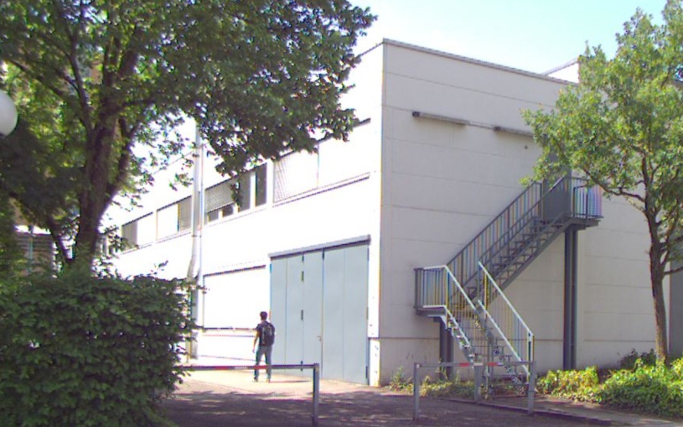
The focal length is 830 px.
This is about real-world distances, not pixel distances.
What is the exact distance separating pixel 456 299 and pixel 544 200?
400 cm

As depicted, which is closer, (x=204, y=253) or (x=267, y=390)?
(x=267, y=390)

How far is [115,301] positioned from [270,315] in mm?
15326

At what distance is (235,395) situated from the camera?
49.7 feet

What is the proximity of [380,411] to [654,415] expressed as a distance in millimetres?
4668

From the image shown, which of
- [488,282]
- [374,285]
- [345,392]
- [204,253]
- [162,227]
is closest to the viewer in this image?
[345,392]

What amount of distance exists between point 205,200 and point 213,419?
1949 centimetres

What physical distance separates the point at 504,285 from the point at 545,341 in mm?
2020

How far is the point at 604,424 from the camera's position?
1218cm

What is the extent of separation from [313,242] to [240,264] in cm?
567

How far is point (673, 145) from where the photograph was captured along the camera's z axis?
14.9 metres

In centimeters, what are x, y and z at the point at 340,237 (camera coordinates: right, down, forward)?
(-1, 60, 2086)

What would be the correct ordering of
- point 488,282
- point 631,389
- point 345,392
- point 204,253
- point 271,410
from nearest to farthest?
point 271,410
point 631,389
point 345,392
point 488,282
point 204,253

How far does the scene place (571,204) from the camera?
73.8 feet

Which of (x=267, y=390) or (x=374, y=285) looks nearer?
(x=267, y=390)

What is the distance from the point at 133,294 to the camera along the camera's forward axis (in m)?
9.27

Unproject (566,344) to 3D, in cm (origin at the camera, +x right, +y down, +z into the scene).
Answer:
(588, 326, 2105)

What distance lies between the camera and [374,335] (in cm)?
1921

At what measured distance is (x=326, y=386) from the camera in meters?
17.5

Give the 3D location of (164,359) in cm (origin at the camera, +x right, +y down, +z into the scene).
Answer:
(-200, 159, 929)

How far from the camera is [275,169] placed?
2530cm

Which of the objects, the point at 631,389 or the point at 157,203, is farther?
the point at 157,203

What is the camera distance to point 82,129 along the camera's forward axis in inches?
512
